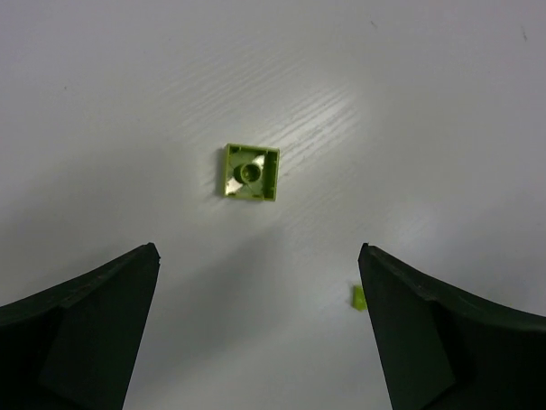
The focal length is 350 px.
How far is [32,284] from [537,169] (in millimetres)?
379

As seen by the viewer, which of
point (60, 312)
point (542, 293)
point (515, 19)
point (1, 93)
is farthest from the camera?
point (542, 293)

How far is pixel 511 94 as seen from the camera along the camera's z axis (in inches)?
11.11

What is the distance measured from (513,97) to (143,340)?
33.0cm

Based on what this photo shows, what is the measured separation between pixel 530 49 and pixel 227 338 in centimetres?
32.4

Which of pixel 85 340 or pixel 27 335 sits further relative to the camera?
pixel 85 340

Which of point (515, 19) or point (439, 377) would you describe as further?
point (515, 19)

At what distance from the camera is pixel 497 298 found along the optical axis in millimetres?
289

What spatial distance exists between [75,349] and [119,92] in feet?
0.537

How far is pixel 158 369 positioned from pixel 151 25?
21.2 cm

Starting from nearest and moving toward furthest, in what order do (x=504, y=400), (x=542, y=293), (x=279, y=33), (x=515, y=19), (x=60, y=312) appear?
(x=504, y=400)
(x=60, y=312)
(x=279, y=33)
(x=515, y=19)
(x=542, y=293)

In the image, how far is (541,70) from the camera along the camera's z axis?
0.289m

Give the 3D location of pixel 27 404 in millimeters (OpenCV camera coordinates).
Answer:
(-51, 41, 72)

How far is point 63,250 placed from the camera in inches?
8.07

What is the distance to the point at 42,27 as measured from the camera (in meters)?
0.196

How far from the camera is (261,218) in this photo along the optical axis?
23.4cm

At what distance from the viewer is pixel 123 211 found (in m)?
0.212

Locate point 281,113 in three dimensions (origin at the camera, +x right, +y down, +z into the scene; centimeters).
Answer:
(0.5, -6.1, 23.5)

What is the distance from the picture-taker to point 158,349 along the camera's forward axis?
8.72 inches

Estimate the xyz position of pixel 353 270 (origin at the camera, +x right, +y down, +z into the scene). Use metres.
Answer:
(0.058, 0.047, 0.254)

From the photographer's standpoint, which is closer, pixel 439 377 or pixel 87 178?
pixel 439 377

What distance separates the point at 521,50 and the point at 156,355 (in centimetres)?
35.5

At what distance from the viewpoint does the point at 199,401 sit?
9.04 inches
